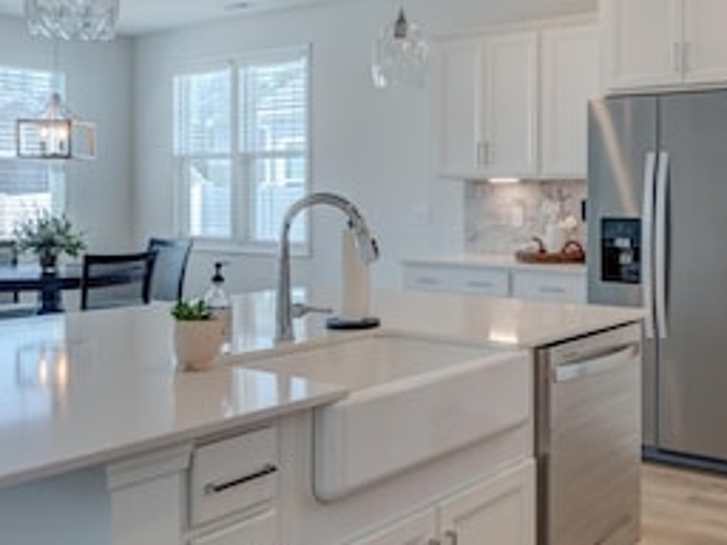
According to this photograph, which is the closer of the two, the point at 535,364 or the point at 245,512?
the point at 245,512

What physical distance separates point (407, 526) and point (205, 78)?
5.89 m

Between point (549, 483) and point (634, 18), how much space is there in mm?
2495

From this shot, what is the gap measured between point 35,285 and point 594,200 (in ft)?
10.7

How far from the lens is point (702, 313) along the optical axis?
3671 millimetres

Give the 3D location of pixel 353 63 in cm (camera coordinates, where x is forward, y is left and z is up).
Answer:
(621, 4, 150)

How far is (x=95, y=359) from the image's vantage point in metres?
2.26

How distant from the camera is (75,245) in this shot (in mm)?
6102

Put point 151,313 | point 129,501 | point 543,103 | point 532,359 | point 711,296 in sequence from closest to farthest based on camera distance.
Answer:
point 129,501
point 532,359
point 151,313
point 711,296
point 543,103

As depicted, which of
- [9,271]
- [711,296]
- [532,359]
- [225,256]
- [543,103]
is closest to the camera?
[532,359]

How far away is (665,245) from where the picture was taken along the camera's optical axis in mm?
3770

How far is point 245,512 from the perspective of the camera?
1.76 meters

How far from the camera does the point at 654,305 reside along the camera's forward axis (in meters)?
3.80

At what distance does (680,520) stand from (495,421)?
145cm

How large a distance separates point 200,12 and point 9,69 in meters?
1.58

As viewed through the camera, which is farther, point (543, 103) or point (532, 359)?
point (543, 103)

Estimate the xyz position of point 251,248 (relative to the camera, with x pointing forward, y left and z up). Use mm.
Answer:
(7022, 803, 203)

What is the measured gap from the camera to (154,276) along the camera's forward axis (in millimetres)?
6104

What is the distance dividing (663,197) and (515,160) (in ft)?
4.49

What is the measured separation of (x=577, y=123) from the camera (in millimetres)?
4664

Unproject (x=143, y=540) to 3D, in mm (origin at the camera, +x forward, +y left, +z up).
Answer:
(1605, 349, -448)

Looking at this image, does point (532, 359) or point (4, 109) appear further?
point (4, 109)

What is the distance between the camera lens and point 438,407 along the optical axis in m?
2.07
